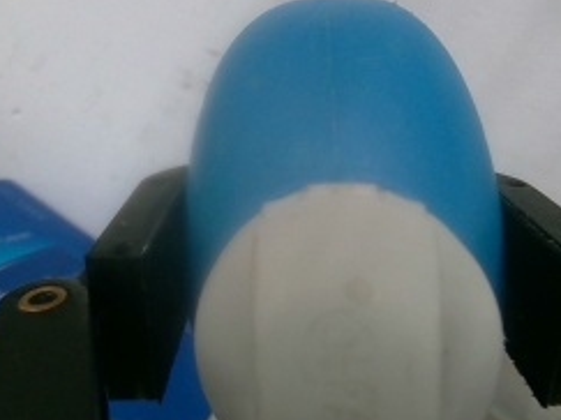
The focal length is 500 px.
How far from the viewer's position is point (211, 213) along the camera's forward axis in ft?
0.267

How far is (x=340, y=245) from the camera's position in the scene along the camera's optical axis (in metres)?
0.062

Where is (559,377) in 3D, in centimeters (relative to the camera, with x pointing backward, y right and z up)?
(-7.9, 4.4, -2.6)

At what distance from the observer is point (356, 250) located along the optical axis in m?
0.062

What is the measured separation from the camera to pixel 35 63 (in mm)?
400

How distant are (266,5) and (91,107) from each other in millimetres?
160

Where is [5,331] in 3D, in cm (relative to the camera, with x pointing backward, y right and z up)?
(-6.6, -3.6, -1.6)

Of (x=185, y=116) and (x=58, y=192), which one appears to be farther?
(x=58, y=192)

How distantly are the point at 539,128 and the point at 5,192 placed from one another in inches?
15.77

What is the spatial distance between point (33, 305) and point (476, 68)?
34.3cm

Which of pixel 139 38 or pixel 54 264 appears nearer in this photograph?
pixel 54 264

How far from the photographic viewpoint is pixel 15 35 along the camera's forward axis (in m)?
0.401

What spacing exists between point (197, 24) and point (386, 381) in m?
0.362

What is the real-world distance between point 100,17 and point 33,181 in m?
0.145

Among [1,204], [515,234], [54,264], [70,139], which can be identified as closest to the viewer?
[515,234]

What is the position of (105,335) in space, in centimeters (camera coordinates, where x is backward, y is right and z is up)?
(-7.6, -2.6, -1.9)

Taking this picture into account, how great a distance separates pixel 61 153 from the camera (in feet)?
1.329

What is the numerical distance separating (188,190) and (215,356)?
35 millimetres

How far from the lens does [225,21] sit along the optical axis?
0.371 m

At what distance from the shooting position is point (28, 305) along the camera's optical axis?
7.1 centimetres

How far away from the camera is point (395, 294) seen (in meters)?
0.059

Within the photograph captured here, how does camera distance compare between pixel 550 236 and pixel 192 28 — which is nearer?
pixel 550 236

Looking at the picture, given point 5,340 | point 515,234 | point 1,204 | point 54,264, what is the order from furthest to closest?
point 1,204, point 54,264, point 515,234, point 5,340
